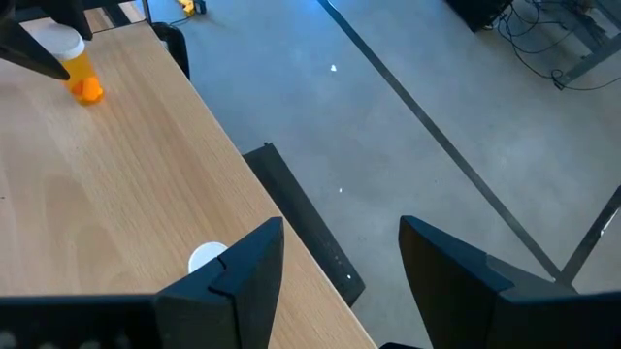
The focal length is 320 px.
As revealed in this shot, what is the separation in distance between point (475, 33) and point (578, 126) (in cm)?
99.2

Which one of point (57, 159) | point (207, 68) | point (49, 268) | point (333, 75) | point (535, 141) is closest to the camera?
point (49, 268)

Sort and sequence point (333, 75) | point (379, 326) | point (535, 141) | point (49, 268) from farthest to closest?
1. point (535, 141)
2. point (333, 75)
3. point (379, 326)
4. point (49, 268)

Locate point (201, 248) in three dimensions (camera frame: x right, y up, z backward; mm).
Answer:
(-68, -44, -186)

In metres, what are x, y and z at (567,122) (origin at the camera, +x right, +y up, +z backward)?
(1.773, 0.367, -2.204)

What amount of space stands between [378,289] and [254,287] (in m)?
1.350

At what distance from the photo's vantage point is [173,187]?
25.5cm

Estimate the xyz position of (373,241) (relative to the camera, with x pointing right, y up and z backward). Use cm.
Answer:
(24.9, -29.9, -139.2)

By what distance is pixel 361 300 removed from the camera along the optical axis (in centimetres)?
127.5

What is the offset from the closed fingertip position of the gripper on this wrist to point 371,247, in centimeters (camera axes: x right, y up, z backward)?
(22.8, -30.3, -126.9)

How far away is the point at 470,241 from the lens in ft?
5.072

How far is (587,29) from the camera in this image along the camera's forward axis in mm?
2359

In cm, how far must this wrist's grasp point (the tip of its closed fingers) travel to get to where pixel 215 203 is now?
17.7

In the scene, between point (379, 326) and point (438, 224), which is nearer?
point (379, 326)

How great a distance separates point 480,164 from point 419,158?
41.1 cm

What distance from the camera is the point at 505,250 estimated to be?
1591 millimetres

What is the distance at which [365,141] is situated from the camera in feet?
5.263

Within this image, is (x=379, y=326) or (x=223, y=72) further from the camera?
(x=223, y=72)

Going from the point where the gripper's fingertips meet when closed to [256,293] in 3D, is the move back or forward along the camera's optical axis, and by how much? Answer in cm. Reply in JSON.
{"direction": "back", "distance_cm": 3.6}

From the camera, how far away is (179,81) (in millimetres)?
292

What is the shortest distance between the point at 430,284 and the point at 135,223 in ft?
0.749

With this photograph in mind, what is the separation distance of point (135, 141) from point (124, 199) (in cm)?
5.0

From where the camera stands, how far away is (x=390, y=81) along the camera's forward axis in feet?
6.014

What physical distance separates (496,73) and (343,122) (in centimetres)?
132.9

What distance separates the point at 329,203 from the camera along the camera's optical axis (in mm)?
1407

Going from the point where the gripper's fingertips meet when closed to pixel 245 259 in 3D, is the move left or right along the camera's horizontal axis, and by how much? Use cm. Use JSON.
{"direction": "left", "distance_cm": 2.7}

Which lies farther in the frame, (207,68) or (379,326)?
(207,68)
